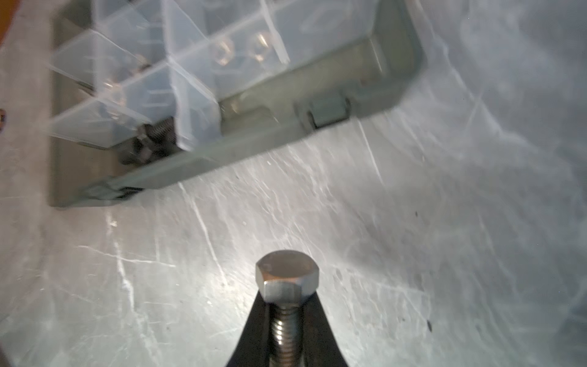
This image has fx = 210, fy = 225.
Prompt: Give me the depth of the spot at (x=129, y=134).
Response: ~0.213 metres

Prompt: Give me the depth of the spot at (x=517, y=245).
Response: ~0.122 metres

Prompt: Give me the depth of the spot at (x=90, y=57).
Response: ~0.191 metres

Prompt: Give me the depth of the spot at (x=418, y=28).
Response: ~0.154 metres

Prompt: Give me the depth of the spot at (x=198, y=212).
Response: ~0.189 metres

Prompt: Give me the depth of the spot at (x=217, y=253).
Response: ~0.179 metres

